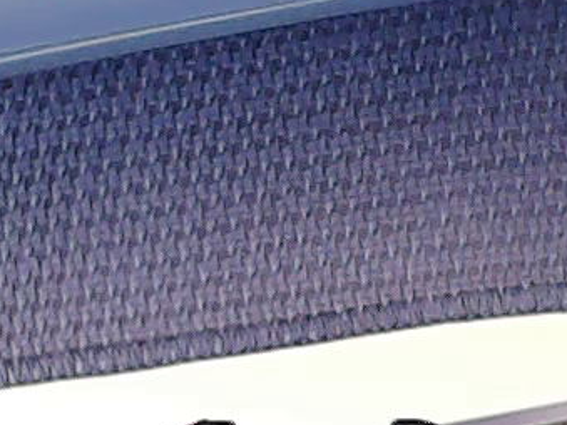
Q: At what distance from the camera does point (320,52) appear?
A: around 36.5 centimetres
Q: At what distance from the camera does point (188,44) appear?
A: around 36.9 centimetres
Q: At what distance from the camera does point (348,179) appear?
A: around 36.7 centimetres
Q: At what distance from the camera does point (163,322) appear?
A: around 37.2 centimetres
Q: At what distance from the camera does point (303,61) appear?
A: around 36.6 centimetres
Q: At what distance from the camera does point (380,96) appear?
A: around 36.5 centimetres
